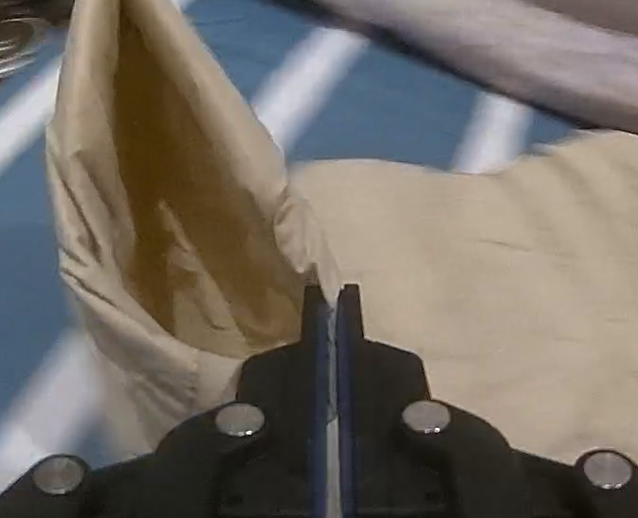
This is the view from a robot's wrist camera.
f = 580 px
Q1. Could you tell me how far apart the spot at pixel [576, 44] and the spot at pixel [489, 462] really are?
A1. approx 37.4 cm

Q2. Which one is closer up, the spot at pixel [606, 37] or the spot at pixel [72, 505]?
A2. The spot at pixel [72, 505].

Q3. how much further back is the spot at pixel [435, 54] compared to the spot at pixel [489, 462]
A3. By about 32.1 cm.

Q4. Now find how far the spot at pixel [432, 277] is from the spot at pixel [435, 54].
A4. roughly 20.0 cm

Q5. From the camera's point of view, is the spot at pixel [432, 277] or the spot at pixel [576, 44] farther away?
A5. My answer is the spot at pixel [576, 44].

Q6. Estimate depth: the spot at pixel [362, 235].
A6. Close to 27.2 cm.

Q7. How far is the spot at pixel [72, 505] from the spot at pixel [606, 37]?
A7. Approximately 41.7 cm.

